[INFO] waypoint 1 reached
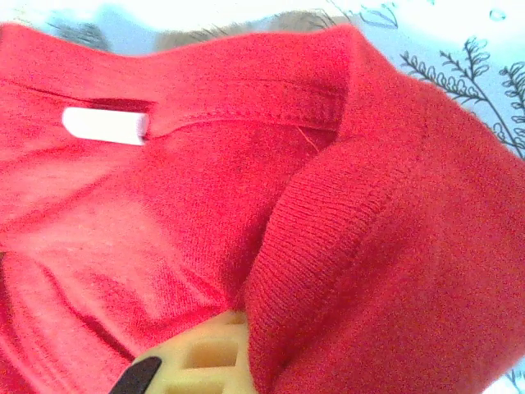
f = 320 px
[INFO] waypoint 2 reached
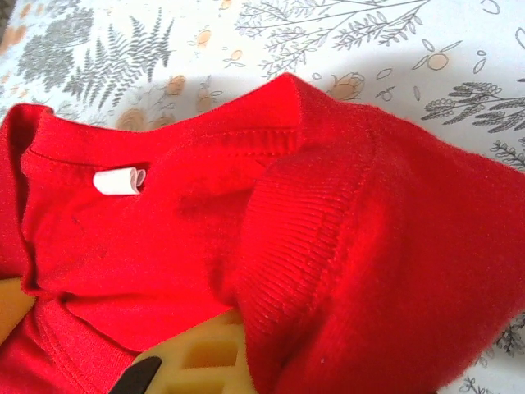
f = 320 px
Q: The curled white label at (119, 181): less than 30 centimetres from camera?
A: yes
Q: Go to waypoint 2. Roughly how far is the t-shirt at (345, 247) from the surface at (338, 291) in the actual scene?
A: 0.9 centimetres
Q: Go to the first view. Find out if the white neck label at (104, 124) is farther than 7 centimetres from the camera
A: yes
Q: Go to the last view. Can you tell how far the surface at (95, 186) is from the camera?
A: 13.5 centimetres
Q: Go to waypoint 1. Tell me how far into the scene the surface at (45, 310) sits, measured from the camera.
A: 12.8 centimetres
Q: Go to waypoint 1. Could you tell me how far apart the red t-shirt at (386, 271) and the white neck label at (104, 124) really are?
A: 8.9 centimetres
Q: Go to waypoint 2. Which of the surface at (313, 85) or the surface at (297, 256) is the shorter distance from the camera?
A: the surface at (297, 256)
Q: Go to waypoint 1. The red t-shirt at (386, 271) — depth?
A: 6.1 centimetres
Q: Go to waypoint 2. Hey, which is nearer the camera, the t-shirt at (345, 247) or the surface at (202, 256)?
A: the t-shirt at (345, 247)
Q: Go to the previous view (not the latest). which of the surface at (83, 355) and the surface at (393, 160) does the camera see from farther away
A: the surface at (83, 355)
